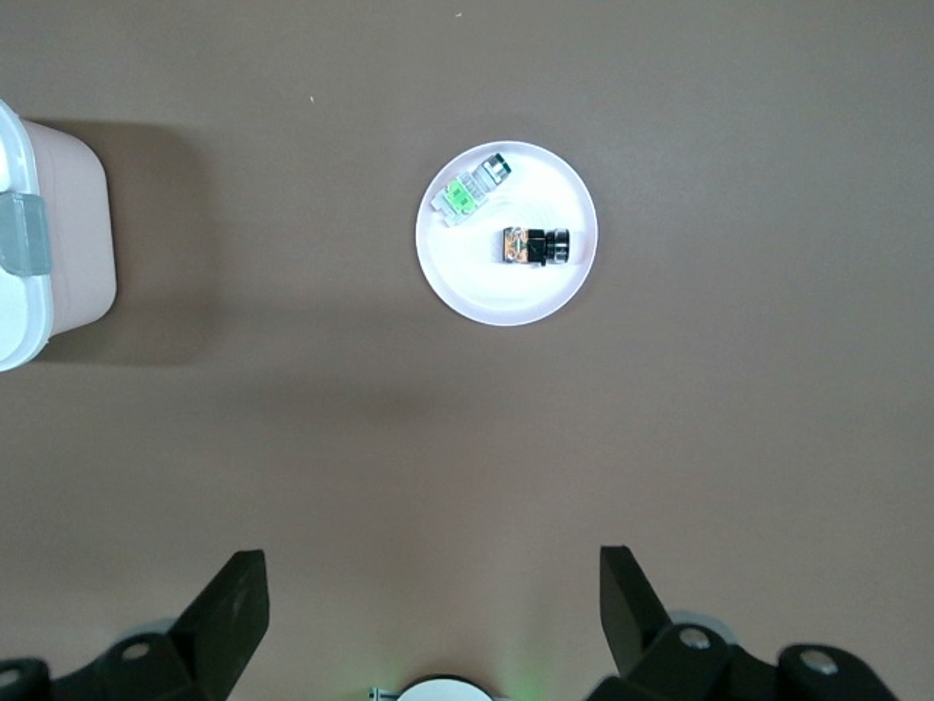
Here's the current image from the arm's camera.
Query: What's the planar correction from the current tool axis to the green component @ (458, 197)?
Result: 0.3 cm right; 16.5 cm up
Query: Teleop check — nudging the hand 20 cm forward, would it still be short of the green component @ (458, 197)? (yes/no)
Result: yes
